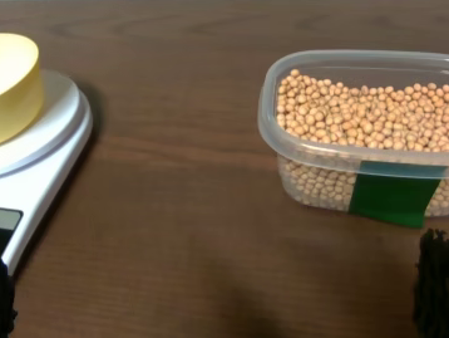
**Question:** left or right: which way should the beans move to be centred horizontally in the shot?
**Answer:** left

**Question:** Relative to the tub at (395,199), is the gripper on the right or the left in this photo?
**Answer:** left

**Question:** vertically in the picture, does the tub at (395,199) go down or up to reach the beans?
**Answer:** up

